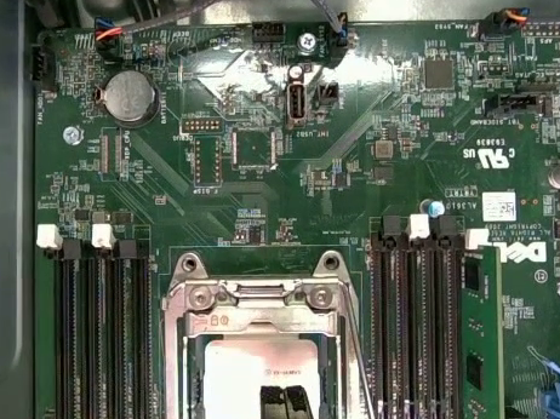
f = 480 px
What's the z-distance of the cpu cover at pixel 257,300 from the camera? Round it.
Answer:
18 centimetres.
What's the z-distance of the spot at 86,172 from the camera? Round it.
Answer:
19 centimetres.
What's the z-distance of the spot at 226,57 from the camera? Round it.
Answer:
19 centimetres.
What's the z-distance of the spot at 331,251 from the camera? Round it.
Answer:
19 centimetres.
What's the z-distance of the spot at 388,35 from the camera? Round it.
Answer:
19 centimetres.
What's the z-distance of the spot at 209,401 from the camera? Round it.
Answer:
18 centimetres.
